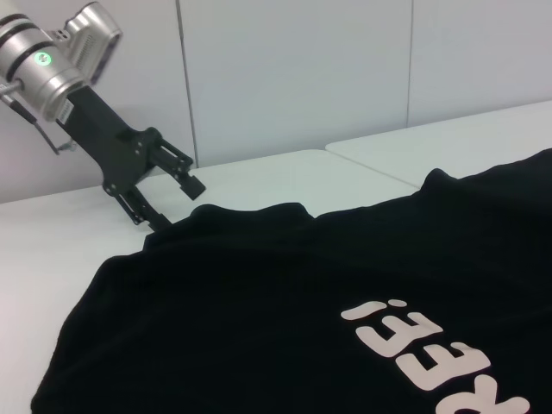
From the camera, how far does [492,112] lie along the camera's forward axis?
3.285 feet

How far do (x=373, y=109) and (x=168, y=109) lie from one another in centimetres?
35.5

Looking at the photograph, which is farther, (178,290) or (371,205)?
(371,205)

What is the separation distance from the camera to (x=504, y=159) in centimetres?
72.8

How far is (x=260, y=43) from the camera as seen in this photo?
0.783 metres

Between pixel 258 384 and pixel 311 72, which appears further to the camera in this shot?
pixel 311 72

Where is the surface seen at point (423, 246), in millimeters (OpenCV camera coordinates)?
(131, 35, 483)

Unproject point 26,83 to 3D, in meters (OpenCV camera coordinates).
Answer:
(-0.240, -0.118, 0.497)

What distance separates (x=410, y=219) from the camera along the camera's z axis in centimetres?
54.3

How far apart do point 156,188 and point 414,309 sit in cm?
41.7

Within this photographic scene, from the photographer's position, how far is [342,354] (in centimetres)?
34.2

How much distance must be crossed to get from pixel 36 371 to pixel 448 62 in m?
0.830

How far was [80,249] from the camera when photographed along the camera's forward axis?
0.528 meters

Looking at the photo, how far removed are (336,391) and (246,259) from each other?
165mm

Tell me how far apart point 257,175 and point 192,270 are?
0.994 feet

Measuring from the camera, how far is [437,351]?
1.106 ft

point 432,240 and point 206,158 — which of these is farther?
point 206,158

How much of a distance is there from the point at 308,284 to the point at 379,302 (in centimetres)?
6.0

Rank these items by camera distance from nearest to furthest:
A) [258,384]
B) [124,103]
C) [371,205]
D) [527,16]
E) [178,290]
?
[258,384] < [178,290] < [371,205] < [124,103] < [527,16]

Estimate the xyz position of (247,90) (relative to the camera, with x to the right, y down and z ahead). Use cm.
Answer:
(-5.2, -18.0, 80.1)

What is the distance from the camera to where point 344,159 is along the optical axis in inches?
30.56

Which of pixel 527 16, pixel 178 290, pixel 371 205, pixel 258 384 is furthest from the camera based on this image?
pixel 527 16

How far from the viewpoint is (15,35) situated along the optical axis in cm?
49.1
